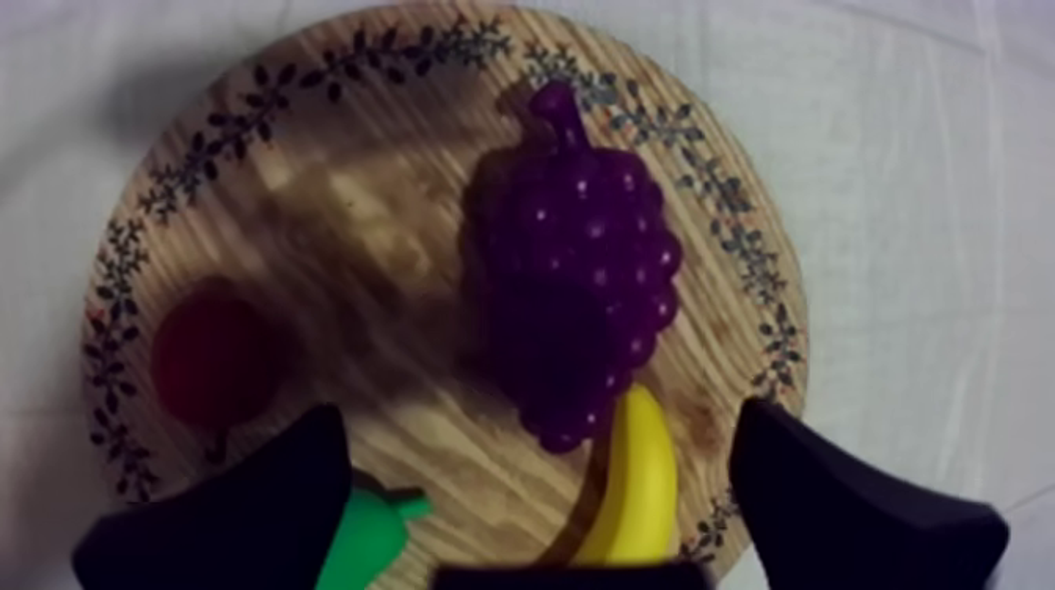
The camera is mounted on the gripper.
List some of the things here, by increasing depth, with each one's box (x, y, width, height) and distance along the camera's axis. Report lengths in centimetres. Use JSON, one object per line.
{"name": "red toy fruit", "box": [151, 289, 133, 141], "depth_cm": 18.4}
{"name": "purple grape bunch", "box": [480, 82, 203, 371], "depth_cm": 19.8}
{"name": "green toy fruit", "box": [316, 488, 116, 102], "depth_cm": 21.2}
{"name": "round wooden board", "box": [83, 5, 724, 583], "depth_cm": 22.2}
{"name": "yellow banana", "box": [571, 384, 106, 182], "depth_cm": 23.3}

